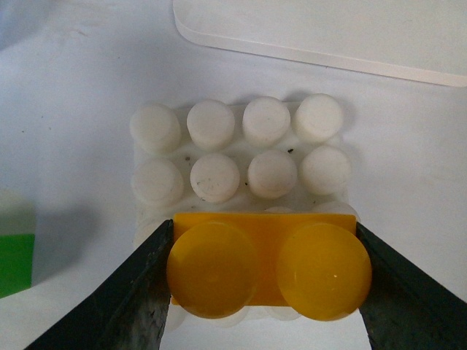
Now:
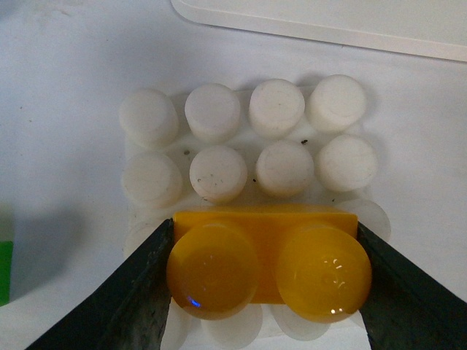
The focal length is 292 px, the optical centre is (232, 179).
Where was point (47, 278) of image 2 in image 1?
[64, 266]
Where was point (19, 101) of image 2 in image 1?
[40, 111]
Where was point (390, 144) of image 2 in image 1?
[365, 154]
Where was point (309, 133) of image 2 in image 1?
[295, 143]
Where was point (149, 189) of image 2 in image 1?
[155, 190]
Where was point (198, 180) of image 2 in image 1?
[198, 183]
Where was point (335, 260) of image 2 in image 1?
moved
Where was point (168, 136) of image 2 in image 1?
[172, 144]
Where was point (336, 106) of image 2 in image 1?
[316, 121]
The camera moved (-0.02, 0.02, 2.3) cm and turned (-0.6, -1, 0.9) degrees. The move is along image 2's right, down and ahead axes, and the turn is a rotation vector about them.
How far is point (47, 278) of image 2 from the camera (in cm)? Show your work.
Same point in image 1: (64, 266)
Lens distortion: small
With the camera's turn undone = (64, 266) rotated by (0.6, 1, -0.9) degrees = (73, 264)
Disparity in x = 73 − 47 = 26 px
Pixels from centre = 73 − 232 = -159 px
Depth = (focal length × move right − pixels from centre × move ahead) ÷ disparity = (292 × (-0.02) − (-159) × 2.3) ÷ 26 = (-5.84 − (-365.7)) ÷ 26 = 359.86 ÷ 26 = 13.8 cm
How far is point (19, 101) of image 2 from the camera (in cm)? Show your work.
Same point in image 1: (40, 111)
Lens distortion: small
With the camera's turn undone = (40, 111) rotated by (0.6, 1, -0.9) degrees = (46, 112)
Disparity in x = 46 − 19 = 27 px
Pixels from centre = 46 − 232 = -186 px
Depth = (focal length × move right − pixels from centre × move ahead) ÷ disparity = (292 × (-0.02) − (-186) × 2.3) ÷ 27 = (-5.84 − (-427.8)) ÷ 27 = 421.96 ÷ 27 = 15.6 cm
